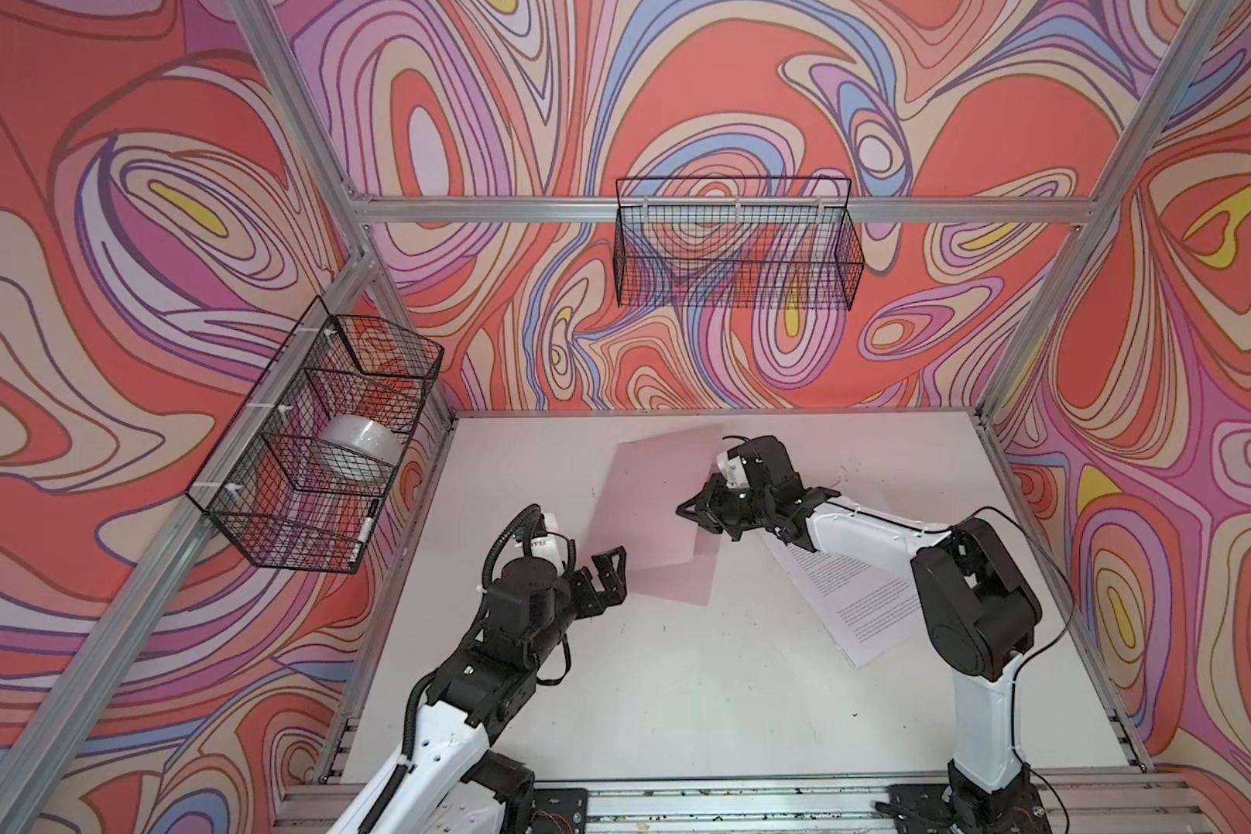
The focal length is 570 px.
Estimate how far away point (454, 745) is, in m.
0.50
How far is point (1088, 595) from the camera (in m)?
0.97
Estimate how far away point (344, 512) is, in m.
0.77
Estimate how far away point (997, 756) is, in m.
0.61
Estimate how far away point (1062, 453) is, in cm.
102.9
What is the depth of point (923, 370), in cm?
121.5
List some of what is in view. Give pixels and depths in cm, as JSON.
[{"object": "white tape roll", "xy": [349, 444], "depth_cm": 72.0}]
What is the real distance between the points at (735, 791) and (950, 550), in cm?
46.2
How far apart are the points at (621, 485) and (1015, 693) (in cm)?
73.2
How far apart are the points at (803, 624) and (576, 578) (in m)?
0.42
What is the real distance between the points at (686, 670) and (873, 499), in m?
0.49
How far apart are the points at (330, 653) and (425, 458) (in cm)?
44.6
